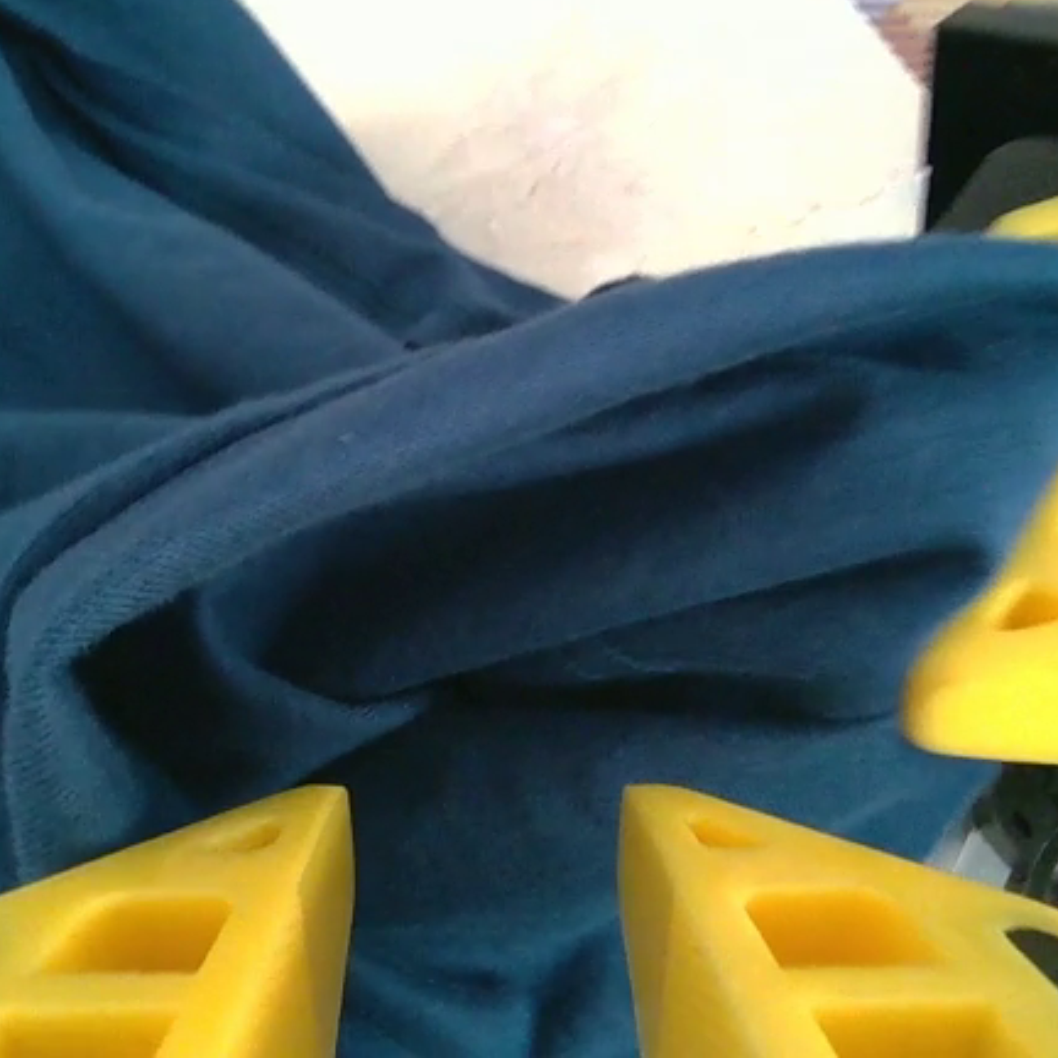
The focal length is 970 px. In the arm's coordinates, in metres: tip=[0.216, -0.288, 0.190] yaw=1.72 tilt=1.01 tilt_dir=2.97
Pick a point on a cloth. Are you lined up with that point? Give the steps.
Cloth: pixel (157, 493)
Where the gripper would land if it went straight down: (168, 916)
Gap right in the picture ≈ -0.036 m
Gap up in the picture ≈ 0.030 m
Picture right, in the arm's axes = (cos(yaw), sin(yaw)) = (cos(1.72), sin(1.72)) = (-0.149, 0.989)
Picture up, in the arm's axes = (-sin(yaw), cos(yaw)) = (-0.989, -0.149)
Move = gap right × picture right + gap up × picture up = -0.036 × (-0.149, 0.989) + 0.030 × (-0.989, -0.149) = (-0.024, -0.040) m
Target = tip + move = (0.216, -0.288) + (-0.024, -0.040) = (0.192, -0.328) m
Length of the move = √((-0.024)² + (-0.040)²) = 0.047 m
Lined up (within 0.02 m)? 0.047 ≥ 0.02, so no
